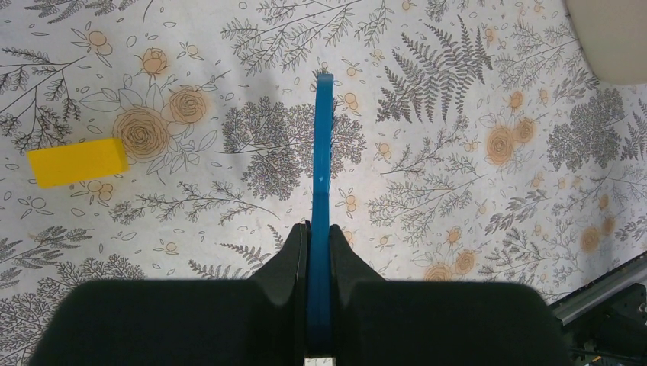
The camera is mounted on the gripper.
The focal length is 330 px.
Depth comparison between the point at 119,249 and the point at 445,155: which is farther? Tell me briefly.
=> The point at 445,155, by depth.
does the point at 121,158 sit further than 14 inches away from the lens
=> no
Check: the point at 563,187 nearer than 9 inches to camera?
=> no
